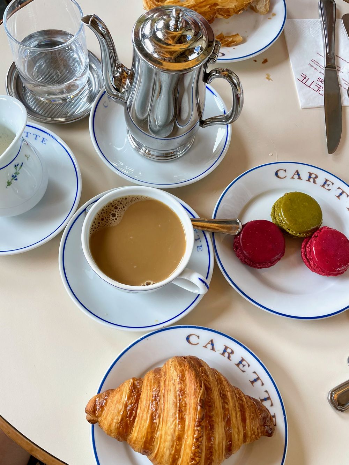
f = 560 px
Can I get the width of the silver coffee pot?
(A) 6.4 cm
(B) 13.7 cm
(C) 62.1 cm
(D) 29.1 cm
B

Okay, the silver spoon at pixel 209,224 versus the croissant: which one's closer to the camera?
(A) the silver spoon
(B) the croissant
B

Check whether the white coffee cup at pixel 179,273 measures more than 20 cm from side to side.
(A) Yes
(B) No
B

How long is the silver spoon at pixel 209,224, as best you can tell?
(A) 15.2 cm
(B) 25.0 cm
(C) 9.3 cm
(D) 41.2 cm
A

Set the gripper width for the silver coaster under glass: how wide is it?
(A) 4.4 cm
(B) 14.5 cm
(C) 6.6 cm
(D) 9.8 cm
D

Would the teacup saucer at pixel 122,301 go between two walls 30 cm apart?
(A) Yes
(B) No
A

